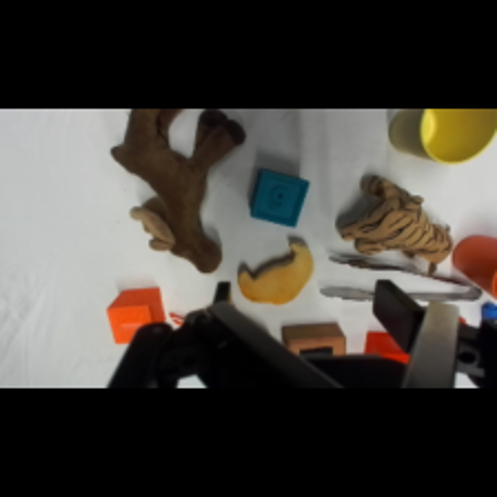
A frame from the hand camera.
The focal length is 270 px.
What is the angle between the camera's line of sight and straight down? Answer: About 17°
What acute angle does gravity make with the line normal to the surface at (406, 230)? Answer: About 11°
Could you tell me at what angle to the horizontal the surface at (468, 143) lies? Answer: About 77°
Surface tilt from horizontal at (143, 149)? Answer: About 8°
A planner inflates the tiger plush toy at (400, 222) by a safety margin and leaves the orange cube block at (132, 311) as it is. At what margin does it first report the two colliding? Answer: About 26.4 centimeters
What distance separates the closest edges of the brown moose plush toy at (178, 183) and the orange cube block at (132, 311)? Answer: About 7.8 centimeters
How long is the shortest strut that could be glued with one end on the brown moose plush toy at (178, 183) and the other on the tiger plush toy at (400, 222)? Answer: About 15.0 centimeters
